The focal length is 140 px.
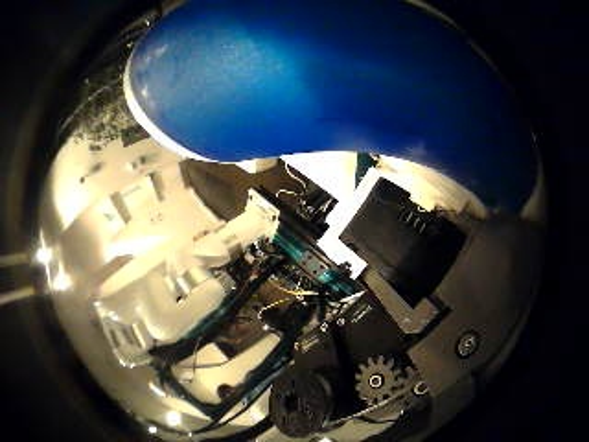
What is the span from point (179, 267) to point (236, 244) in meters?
0.161

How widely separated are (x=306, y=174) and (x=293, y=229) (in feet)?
0.520

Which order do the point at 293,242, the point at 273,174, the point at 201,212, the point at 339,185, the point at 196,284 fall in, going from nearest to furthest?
the point at 196,284, the point at 339,185, the point at 293,242, the point at 273,174, the point at 201,212

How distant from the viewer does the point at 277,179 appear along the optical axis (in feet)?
4.255

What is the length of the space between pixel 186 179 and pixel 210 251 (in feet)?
11.104

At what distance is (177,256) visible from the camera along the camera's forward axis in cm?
26.4

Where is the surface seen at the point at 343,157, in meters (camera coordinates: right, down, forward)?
(0.108, -0.131, 0.284)

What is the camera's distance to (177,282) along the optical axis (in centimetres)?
22.9

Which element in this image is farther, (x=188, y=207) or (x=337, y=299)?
(x=188, y=207)

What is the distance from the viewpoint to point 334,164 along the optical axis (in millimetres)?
307

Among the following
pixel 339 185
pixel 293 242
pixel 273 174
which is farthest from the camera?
pixel 273 174

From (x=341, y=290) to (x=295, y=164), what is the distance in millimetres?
415

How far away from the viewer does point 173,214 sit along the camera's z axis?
2.442m

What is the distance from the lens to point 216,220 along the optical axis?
8.471 ft

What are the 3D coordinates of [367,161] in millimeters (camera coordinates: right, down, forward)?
(150, -115, 255)

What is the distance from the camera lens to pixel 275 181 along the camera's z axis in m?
1.320

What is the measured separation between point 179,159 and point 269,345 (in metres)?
4.331

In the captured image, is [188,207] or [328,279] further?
[188,207]

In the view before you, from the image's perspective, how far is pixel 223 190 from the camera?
6.577 ft

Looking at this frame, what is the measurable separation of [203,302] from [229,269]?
0.314 metres

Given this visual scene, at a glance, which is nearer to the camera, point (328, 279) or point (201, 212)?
point (328, 279)

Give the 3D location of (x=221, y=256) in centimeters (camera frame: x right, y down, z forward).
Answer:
(-18.5, 10.2, 33.0)

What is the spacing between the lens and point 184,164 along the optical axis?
2.430m
